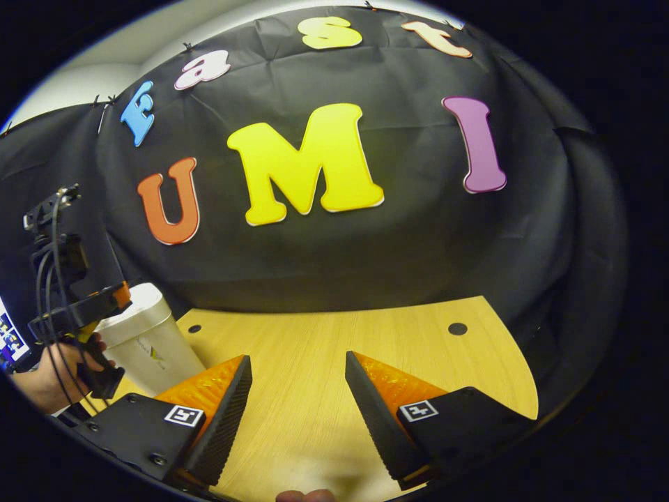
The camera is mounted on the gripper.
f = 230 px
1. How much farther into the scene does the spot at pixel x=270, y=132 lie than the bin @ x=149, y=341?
20.3 centimetres
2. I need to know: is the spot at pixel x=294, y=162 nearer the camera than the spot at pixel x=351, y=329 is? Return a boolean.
True
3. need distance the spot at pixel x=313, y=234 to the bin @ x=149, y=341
46.7 centimetres
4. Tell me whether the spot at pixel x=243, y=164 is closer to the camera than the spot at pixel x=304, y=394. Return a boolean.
False
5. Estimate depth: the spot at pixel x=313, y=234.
55.8 centimetres
